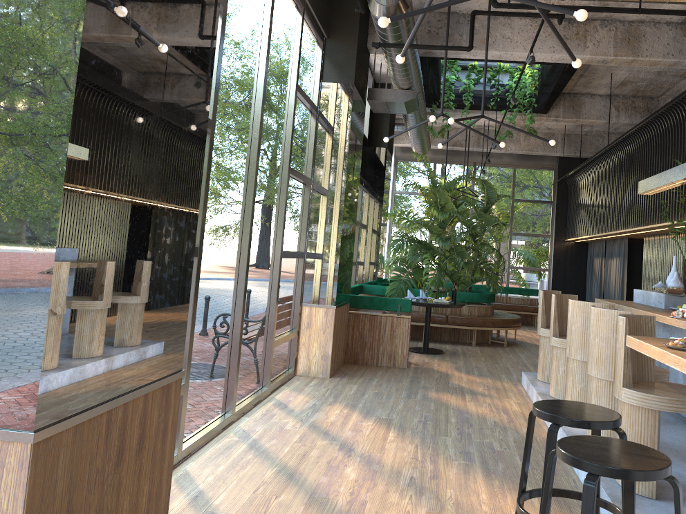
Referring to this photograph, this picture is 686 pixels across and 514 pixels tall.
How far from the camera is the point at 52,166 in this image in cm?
194

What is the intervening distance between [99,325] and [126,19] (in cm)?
107

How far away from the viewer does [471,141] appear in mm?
13817

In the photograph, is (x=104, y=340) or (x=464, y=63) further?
(x=464, y=63)

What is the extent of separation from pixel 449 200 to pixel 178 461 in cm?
792

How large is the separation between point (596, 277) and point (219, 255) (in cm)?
1042

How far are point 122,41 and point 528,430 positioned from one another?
8.35 feet

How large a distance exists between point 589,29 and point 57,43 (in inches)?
266

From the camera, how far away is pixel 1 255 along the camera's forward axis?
6.46 feet

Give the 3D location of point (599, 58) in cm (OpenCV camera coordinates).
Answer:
(313, -242, 710)

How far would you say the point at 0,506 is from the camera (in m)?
1.95

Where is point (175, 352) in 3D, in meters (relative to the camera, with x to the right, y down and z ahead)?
(-0.74, 0.42, 2.87)

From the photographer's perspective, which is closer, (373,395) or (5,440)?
(5,440)

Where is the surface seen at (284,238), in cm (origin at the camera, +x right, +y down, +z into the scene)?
(-57, -19, 618)

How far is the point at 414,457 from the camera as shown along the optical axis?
434 centimetres

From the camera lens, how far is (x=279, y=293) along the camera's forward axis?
244 inches

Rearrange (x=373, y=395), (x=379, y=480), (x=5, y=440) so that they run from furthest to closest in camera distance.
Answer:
(x=373, y=395) > (x=379, y=480) > (x=5, y=440)

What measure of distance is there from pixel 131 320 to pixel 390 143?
9.21 meters

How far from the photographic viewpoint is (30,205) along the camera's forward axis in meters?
1.95

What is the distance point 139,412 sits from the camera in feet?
8.46

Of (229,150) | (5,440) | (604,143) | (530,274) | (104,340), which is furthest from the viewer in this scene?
(530,274)

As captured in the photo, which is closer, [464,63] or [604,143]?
[464,63]

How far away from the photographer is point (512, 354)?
9.38 metres
